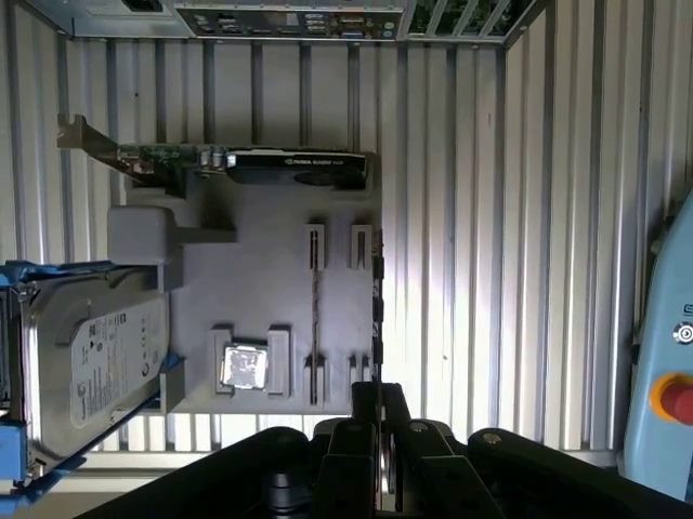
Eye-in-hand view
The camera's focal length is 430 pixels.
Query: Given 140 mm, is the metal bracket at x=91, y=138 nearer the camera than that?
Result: No.
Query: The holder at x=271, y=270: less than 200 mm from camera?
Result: No.
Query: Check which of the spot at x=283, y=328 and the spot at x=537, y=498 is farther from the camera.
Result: spot at x=283, y=328
